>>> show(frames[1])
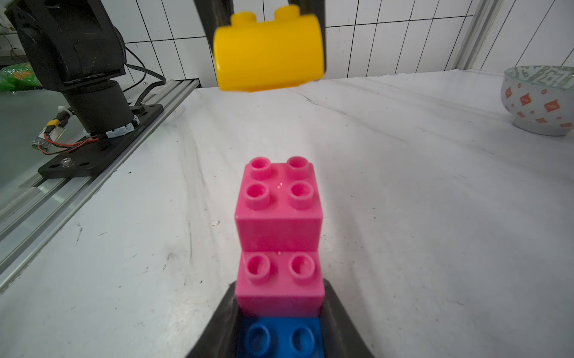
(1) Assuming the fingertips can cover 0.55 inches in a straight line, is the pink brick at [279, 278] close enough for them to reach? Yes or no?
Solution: No
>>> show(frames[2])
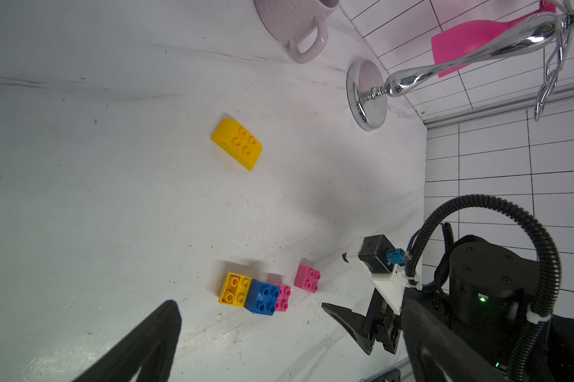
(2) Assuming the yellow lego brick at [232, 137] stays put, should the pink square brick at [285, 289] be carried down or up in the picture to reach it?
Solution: up
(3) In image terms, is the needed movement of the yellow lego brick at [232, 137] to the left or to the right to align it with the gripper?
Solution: right
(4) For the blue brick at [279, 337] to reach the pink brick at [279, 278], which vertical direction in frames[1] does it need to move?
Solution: up
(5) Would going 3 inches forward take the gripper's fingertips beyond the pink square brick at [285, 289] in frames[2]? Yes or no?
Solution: No
